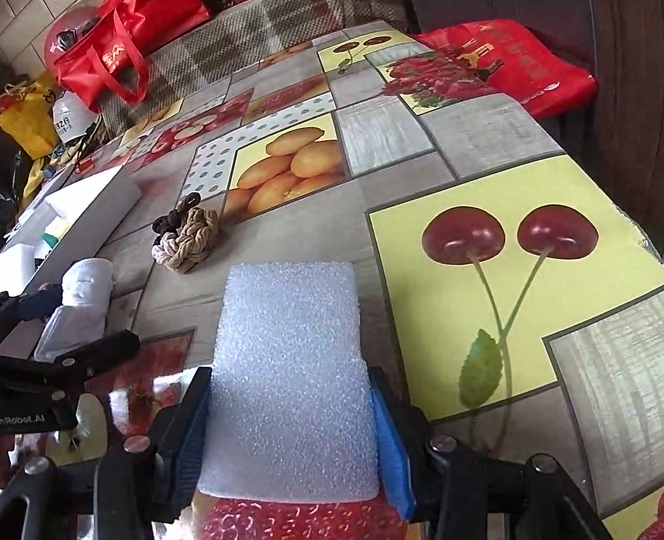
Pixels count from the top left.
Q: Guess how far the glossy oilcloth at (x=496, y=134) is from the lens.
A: About 19.9 centimeters.
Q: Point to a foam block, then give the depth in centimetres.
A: (x=291, y=371), 10.7 centimeters
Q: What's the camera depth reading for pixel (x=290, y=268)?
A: About 13.8 centimeters.
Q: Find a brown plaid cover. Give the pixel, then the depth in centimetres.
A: (x=235, y=29), 60.1 centimeters
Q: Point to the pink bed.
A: No pink bed in this image.
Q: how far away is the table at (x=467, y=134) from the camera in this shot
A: About 20.8 centimeters.
